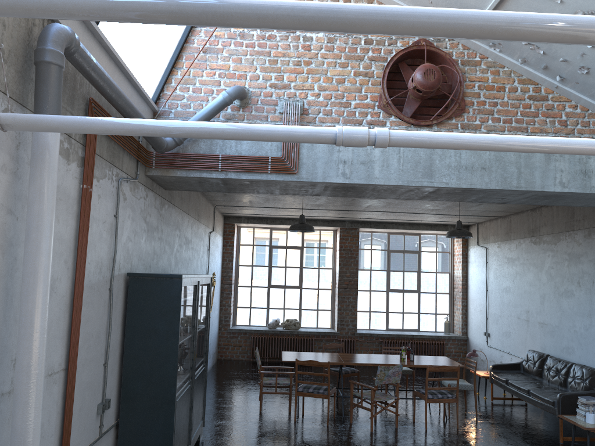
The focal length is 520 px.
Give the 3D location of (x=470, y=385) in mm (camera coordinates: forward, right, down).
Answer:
(8963, 3007, 2825)

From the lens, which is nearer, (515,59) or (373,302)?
(515,59)

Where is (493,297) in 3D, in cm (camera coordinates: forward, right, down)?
(1254, 477, 180)

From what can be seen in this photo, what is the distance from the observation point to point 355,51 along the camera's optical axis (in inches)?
248

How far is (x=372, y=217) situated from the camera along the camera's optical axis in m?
13.4

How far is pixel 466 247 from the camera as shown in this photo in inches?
569

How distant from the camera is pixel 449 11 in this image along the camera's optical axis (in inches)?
60.6

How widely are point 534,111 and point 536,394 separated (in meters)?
4.68

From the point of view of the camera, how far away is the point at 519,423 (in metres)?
8.62

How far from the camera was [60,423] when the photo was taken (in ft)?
12.7

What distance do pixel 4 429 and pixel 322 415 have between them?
20.7 feet

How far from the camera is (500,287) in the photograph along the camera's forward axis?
12164mm

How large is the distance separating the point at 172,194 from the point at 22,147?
435 centimetres

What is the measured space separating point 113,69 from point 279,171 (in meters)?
2.13

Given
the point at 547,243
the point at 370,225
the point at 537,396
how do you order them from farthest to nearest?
the point at 370,225
the point at 547,243
the point at 537,396

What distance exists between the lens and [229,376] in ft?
38.2

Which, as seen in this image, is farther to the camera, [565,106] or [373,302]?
[373,302]

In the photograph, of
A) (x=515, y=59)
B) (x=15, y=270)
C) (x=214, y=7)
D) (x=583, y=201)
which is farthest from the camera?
(x=583, y=201)

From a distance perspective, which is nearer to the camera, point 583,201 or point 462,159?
point 462,159

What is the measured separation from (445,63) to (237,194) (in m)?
5.12

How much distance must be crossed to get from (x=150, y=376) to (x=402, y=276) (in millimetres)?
10874

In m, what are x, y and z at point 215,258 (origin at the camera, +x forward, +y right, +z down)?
(12.76, -2.02, 0.88)

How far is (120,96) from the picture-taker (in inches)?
165
